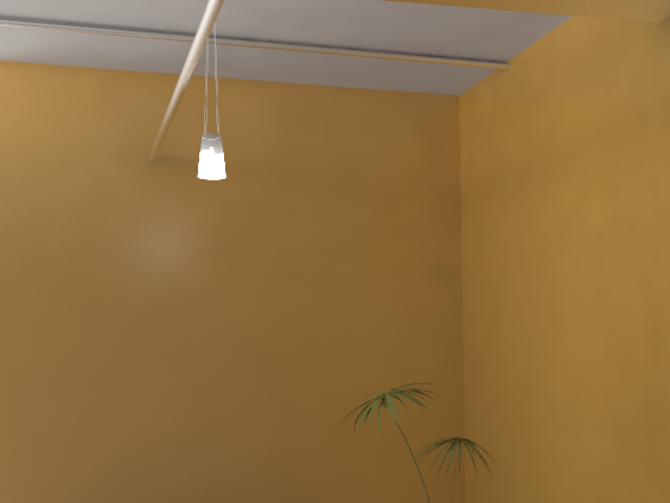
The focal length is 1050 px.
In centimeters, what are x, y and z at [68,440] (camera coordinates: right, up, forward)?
(-208, -149, 841)

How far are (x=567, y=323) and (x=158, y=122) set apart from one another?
378cm

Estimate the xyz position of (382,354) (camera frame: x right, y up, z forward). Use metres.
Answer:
(0.41, -0.89, 9.10)

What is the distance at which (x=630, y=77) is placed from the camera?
6.56m

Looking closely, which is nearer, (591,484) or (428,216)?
(591,484)

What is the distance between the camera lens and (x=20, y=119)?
860 centimetres

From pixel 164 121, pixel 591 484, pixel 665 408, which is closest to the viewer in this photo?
pixel 665 408

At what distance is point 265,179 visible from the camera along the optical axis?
9016 millimetres

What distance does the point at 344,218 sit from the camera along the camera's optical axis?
9.15m

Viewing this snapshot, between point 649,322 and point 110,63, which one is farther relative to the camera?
point 110,63

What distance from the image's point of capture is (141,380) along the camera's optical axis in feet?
28.2

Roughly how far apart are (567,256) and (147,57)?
364 cm

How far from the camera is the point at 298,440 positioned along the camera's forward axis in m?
8.84

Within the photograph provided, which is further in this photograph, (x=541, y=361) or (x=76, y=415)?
(x=76, y=415)

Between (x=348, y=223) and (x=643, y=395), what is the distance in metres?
3.56

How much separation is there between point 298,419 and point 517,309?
2.11 m

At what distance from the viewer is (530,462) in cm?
784

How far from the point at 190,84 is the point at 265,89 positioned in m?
0.62

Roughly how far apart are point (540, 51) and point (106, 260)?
379cm

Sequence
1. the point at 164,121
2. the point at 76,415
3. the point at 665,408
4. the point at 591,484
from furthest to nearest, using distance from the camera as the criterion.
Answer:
the point at 76,415, the point at 164,121, the point at 591,484, the point at 665,408

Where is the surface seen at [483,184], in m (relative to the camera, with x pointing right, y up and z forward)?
(1.26, 0.57, 8.92)

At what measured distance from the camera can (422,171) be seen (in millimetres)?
9371

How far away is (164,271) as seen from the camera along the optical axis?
8.73 m
